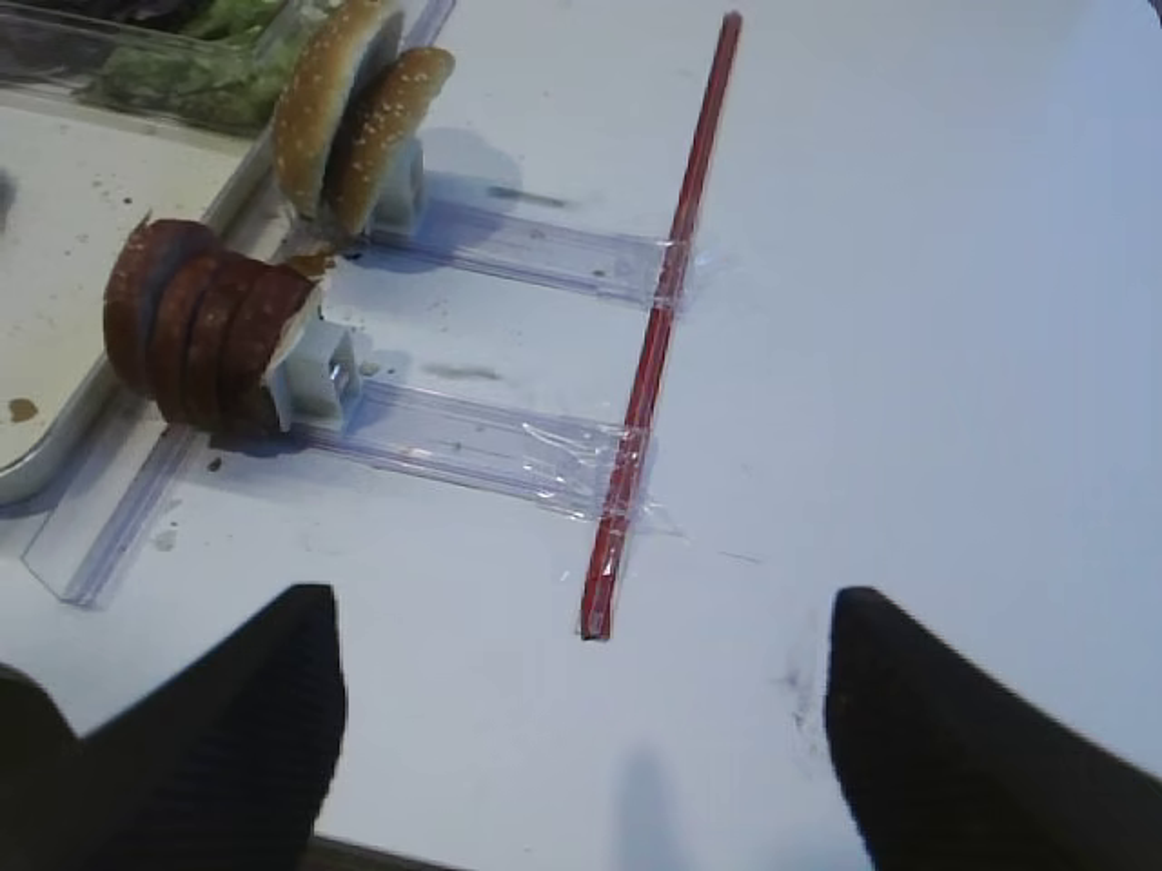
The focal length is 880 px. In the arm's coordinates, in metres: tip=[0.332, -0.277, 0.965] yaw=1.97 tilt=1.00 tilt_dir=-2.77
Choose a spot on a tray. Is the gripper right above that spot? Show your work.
Tray: pixel (46, 456)
Spot straight below the gripper: (556, 862)
Error right in the image ≈ -0.179 m
Error up in the image ≈ 0.122 m
Image right, in the arm's axes = (cos(yaw), sin(yaw)) = (cos(1.97), sin(1.97)) = (-0.389, 0.921)
Image up, in the arm's axes = (-sin(yaw), cos(yaw)) = (-0.921, -0.389)
Move = error right · image right + error up · image up = -0.179 · (-0.389, 0.921) + 0.122 · (-0.921, -0.389) = (-0.043, -0.212) m
Goal = tip + move = (0.332, -0.277) + (-0.043, -0.212) = (0.289, -0.489) m
Length of the move = √((-0.043)² + (-0.212)²) = 0.216 m
Lined up (within 0.02 m)? 0.216 ≥ 0.02, so no
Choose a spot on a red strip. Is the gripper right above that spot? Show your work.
Red strip: pixel (658, 318)
Spot straight below the gripper: (556, 862)
Error right in the image ≈ 0.040 m
Error up in the image ≈ 0.212 m
Image right, in the arm's axes = (cos(yaw), sin(yaw)) = (cos(1.97), sin(1.97)) = (-0.389, 0.921)
Image up, in the arm's axes = (-sin(yaw), cos(yaw)) = (-0.921, -0.389)
Move = error right · image right + error up · image up = 0.040 · (-0.389, 0.921) + 0.212 · (-0.921, -0.389) = (-0.211, -0.046) m
Goal = tip + move = (0.332, -0.277) + (-0.211, -0.046) = (0.121, -0.323) m
Length of the move = √((-0.211)² + (-0.046)²) = 0.216 m
Lined up (within 0.02 m)? 0.216 ≥ 0.02, so no
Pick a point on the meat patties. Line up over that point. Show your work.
Meat patties: pixel (202, 327)
Spot straight below the gripper: (556, 862)
Error right in the image ≈ -0.120 m
Error up in the image ≈ 0.148 m
Image right, in the arm's axes = (cos(yaw), sin(yaw)) = (cos(1.97), sin(1.97)) = (-0.389, 0.921)
Image up, in the arm's axes = (-sin(yaw), cos(yaw)) = (-0.921, -0.389)
Move = error right · image right + error up · image up = -0.120 · (-0.389, 0.921) + 0.148 · (-0.921, -0.389) = (-0.090, -0.168) m
Goal = tip + move = (0.332, -0.277) + (-0.090, -0.168) = (0.242, -0.445) m
Length of the move = √((-0.090)² + (-0.168)²) = 0.191 m
Lined up to begin with (within 0.02 m)? 0.191 ≥ 0.02, so no
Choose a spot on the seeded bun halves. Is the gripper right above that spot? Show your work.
Seeded bun halves: pixel (354, 113)
Spot straight below the gripper: (556, 862)
Error right in the image ≈ -0.082 m
Error up in the image ≈ 0.240 m
Image right, in the arm's axes = (cos(yaw), sin(yaw)) = (cos(1.97), sin(1.97)) = (-0.389, 0.921)
Image up, in the arm's axes = (-sin(yaw), cos(yaw)) = (-0.921, -0.389)
Move = error right · image right + error up · image up = -0.082 · (-0.389, 0.921) + 0.240 · (-0.921, -0.389) = (-0.189, -0.169) m
Goal = tip + move = (0.332, -0.277) + (-0.189, -0.169) = (0.143, -0.446) m
Length of the move = √((-0.189)² + (-0.169)²) = 0.254 m
Lined up (within 0.02 m)? 0.254 ≥ 0.02, so no
